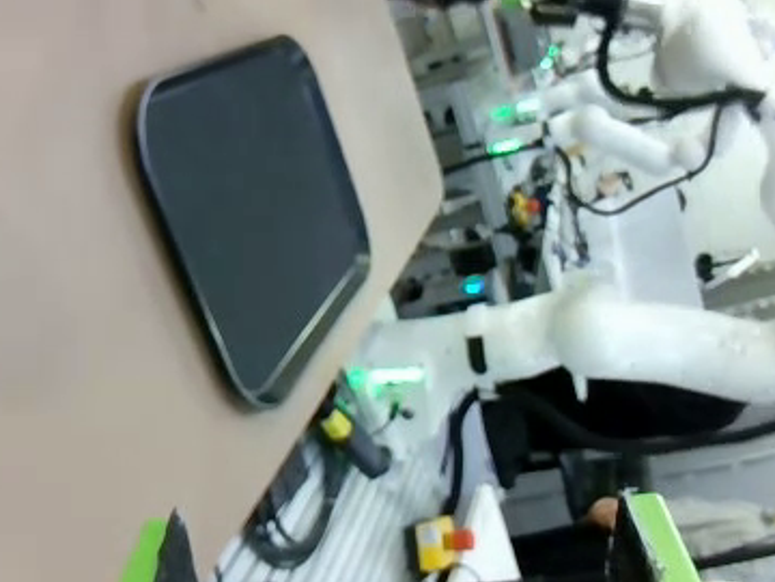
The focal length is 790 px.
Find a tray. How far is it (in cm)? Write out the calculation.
Position in the image: (250, 216)
Endpoints: (205, 60), (309, 359)
Span in the image = sqrt((309 - 205)^2 + (359 - 60)^2) = 317 px
Physical span ≈ 26.4 cm
Distance from the camera = focal length * physical span / span in the image = 790 * 26.4 / 317 = 65.8 cm
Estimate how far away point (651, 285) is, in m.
2.410
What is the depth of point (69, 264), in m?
0.440
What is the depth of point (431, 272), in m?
3.059
